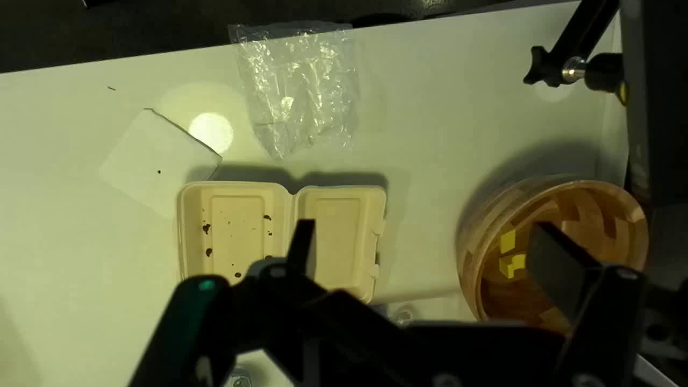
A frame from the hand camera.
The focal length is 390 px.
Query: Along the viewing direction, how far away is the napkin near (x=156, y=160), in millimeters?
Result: 559 mm
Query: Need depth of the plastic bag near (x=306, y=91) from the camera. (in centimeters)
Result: 56.5 cm
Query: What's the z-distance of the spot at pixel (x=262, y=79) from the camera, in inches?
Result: 21.5 in
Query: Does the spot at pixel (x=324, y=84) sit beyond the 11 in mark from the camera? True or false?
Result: true
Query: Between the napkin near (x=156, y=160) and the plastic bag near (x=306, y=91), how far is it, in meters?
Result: 0.234 m
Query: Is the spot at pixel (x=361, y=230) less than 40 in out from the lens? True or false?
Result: true
